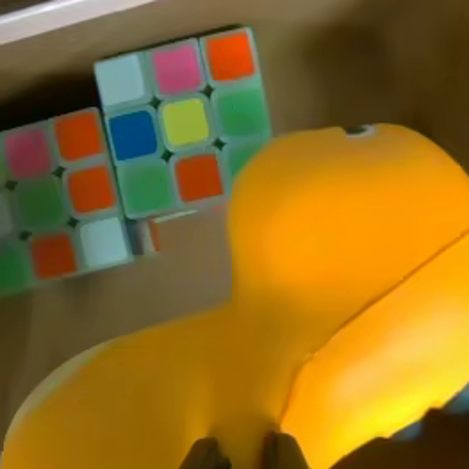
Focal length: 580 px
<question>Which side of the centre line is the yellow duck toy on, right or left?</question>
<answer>Right.</answer>
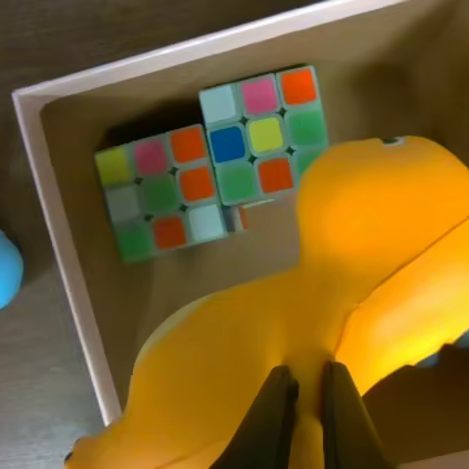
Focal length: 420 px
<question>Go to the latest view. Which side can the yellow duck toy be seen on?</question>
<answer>Right.</answer>
